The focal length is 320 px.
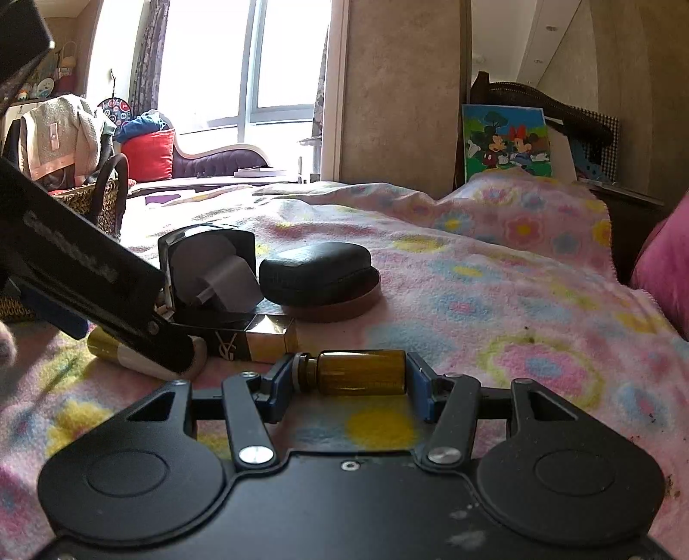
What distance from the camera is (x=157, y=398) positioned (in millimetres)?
74

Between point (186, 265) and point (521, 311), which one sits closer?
point (186, 265)

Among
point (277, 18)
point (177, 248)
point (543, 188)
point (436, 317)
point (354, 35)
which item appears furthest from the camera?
point (277, 18)

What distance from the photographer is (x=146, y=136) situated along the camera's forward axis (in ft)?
5.624

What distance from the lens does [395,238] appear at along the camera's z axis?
36.7 cm

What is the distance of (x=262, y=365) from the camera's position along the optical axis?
0.163 metres

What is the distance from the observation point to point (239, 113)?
6.277 ft

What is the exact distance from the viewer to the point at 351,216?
0.505 meters

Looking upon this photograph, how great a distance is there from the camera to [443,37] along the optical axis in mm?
669

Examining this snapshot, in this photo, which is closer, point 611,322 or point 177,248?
point 177,248

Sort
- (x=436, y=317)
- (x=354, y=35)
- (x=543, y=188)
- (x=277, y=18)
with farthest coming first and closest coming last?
(x=277, y=18), (x=354, y=35), (x=543, y=188), (x=436, y=317)

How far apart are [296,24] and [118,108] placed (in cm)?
150.7

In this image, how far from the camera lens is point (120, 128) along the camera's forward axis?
5.581 feet

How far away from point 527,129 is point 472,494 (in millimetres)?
938

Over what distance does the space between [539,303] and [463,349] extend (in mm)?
100

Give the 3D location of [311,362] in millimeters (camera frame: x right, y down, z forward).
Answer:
(-17, 33, 133)

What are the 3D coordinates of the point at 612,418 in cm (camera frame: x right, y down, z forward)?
(13.2, 6.8, 11.3)

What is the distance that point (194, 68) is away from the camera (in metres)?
1.860

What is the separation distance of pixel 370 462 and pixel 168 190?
1.748m

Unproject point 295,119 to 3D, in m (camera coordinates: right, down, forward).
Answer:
(-0.382, -1.094, 1.906)

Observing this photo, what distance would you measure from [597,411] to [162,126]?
2.541 metres

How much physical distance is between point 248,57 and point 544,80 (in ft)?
11.413

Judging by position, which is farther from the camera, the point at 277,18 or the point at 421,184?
the point at 277,18
